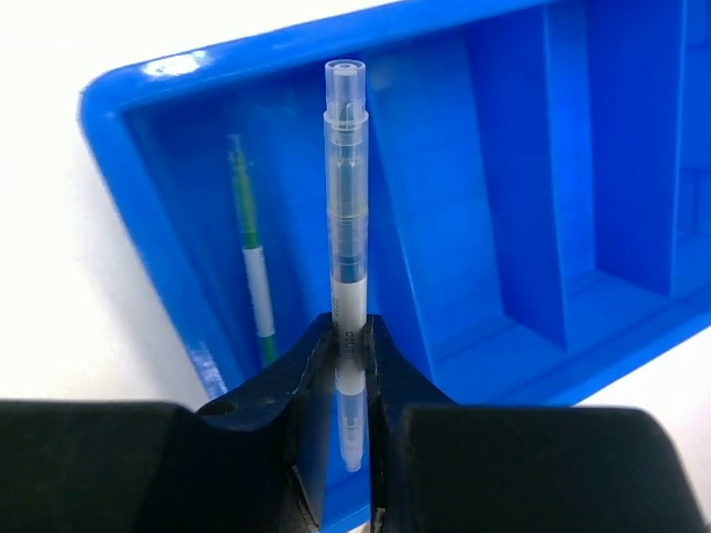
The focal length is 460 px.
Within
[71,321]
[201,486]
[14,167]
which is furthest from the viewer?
[71,321]

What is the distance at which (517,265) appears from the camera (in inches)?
10.49

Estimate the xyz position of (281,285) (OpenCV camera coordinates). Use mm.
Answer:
(-38, 10, 238)

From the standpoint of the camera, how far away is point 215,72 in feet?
0.415

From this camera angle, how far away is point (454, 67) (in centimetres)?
23.3

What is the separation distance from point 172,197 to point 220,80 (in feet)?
0.281

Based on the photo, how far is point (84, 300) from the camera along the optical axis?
21.1 cm

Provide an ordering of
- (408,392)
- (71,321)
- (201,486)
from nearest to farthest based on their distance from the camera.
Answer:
(201,486) < (408,392) < (71,321)

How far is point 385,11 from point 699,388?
49.4cm

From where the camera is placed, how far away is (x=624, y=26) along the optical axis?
233 mm

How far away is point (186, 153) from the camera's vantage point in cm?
20.1

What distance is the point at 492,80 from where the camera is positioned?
0.734ft

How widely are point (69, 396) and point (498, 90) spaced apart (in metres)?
0.259

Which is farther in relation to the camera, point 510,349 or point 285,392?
point 510,349

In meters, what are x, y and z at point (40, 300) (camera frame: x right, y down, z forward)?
(-0.141, 0.015, 0.205)

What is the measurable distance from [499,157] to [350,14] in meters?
0.135

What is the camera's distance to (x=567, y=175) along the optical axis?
0.286 metres

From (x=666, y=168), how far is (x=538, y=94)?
0.342 ft

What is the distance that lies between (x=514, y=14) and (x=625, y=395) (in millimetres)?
349

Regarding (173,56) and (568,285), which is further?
(568,285)

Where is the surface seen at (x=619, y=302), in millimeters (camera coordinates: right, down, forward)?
(166, 23, 279)

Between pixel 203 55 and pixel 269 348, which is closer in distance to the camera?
pixel 203 55

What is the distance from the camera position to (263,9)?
199mm
